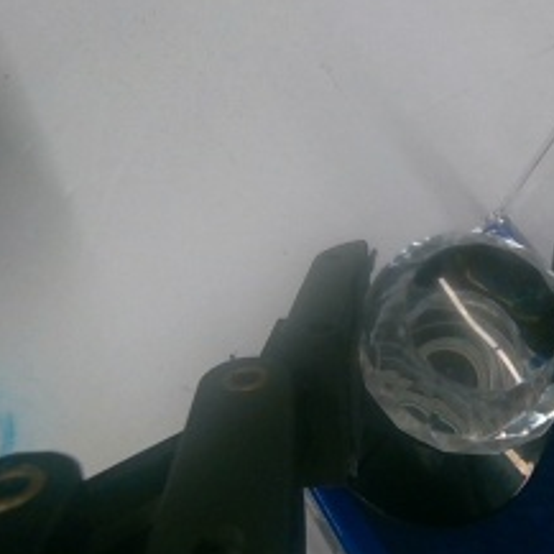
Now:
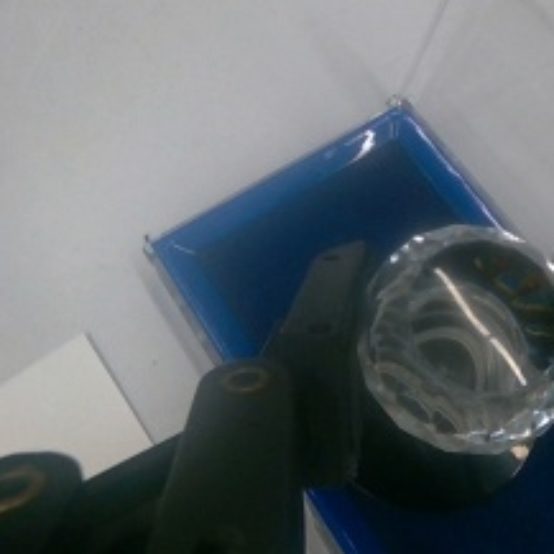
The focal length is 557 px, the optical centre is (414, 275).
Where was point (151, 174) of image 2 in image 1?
[236, 287]
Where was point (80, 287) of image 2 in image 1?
[163, 412]
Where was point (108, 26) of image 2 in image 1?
[193, 128]
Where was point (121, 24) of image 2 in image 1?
[206, 125]
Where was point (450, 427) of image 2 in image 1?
moved
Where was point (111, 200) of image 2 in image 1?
[195, 315]
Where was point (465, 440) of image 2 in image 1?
moved
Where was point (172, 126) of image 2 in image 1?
[257, 235]
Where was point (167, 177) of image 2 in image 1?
[252, 290]
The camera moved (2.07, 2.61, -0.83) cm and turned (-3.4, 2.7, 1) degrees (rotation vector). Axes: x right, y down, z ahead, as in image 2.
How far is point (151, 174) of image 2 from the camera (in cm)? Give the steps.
Match in image 1: (236, 287)
Lens distortion: small
Without the rotation = (236, 287) rotated by (3.4, -2.7, -1) degrees = (206, 257)
Disparity in y = 257 − 174 = 83 px
Pixels from centre = 257 − 275 = -18 px
Depth = (focal length × move down − pixels from centre × move ahead) / disparity = (557 × 2.61 − (-18) × (-0.83)) / 83 = (1453.77 − 14.94) / 83 = 1438.83 / 83 = 17.3 cm
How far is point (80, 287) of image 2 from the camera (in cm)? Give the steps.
Match in image 1: (163, 412)
Lens distortion: small
Without the rotation = (163, 412) rotated by (3.4, -2.7, -1) degrees = (136, 385)
Disparity in y = 385 − 287 = 98 px
Pixels from centre = 385 − 275 = 110 px
Depth = (focal length × move down − pixels from centre × move ahead) / disparity = (557 × 2.61 − 110 × (-0.83)) / 98 = (1453.77 − (-91.3)) / 98 = 1545.07 / 98 = 15.8 cm
